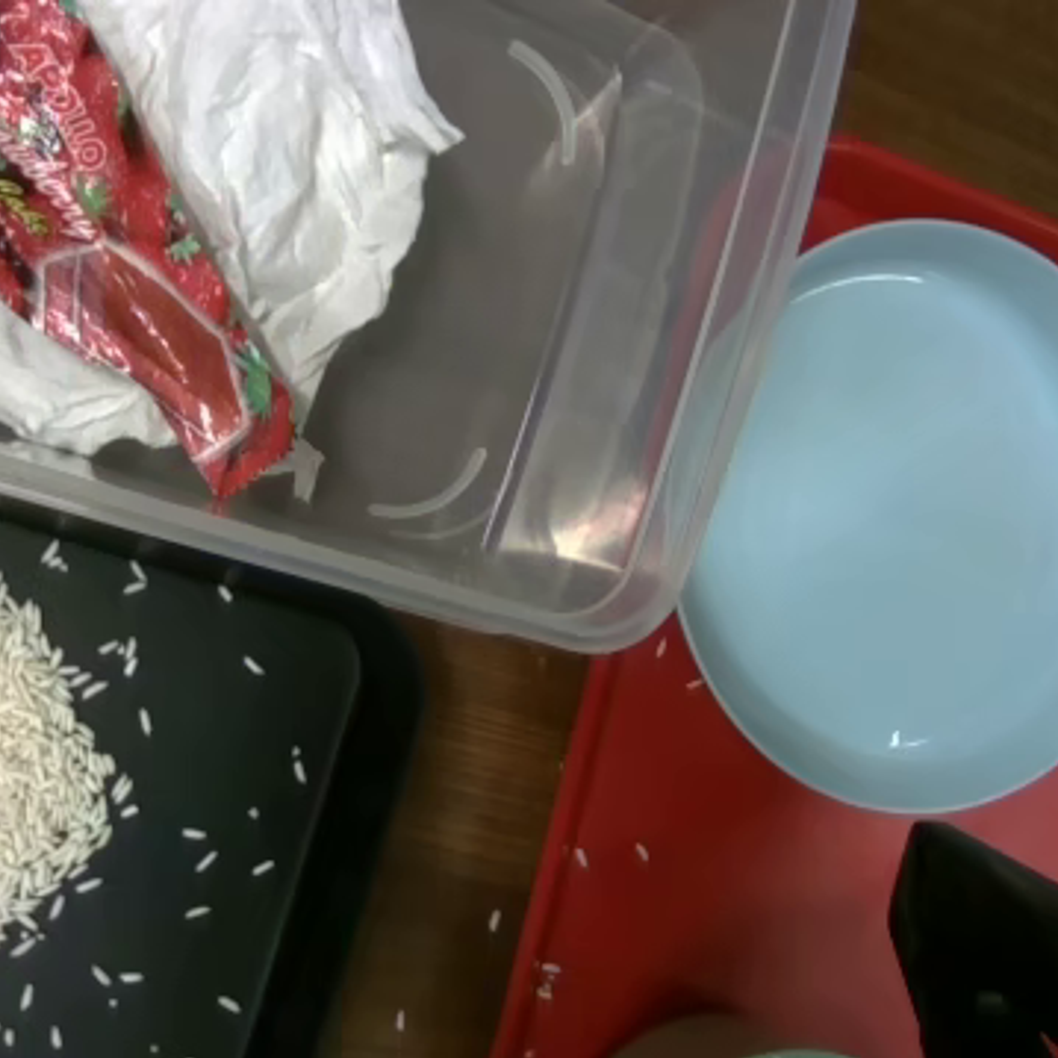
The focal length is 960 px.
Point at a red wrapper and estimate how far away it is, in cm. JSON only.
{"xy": [83, 219], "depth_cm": 22.3}
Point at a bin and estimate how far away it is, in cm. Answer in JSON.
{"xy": [640, 325], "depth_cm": 28.8}
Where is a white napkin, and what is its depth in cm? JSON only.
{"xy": [305, 119], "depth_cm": 23.1}
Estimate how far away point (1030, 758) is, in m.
0.312
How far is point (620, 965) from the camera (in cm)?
29.7
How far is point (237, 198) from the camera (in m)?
0.229
